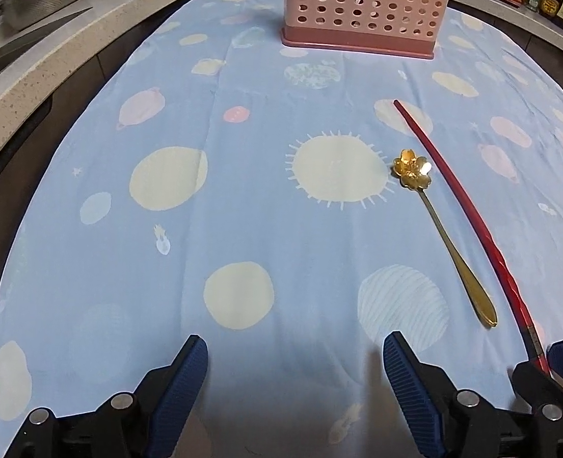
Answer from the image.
(1) is the camera less than 110 millimetres away from the spot at (278, 120)
Return a boolean.
Solution: False
(2) does the spot at (72, 104) exceed 150 millimetres in distance from the camera
Return a boolean.
Solution: True
(3) Along the viewing direction, how far away is the spot at (495, 67)? Reply in plain English.
Solution: From where the picture was taken, the spot at (495, 67) is about 324 millimetres away.
(4) Work out how far the spot at (85, 54) is from the camera's viewpoint. Reply in plain English.
Solution: Seen from the camera, the spot at (85, 54) lies at a depth of 273 millimetres.
(5) What's the camera depth reading for the spot at (384, 65)? Reply in plain English.
Solution: The spot at (384, 65) has a depth from the camera of 280 millimetres.
(6) does the spot at (238, 452) sit further than 200 millimetres away from the lens
Return a boolean.
Solution: False
(7) How far from the spot at (495, 67) is the spot at (85, 54)? Reply in plain English.
Solution: The distance of the spot at (85, 54) from the spot at (495, 67) is about 530 millimetres.
(8) If I'm looking through this camera, how far away is the spot at (453, 154)? Reply in plain English.
Solution: The camera is separated from the spot at (453, 154) by 204 millimetres.
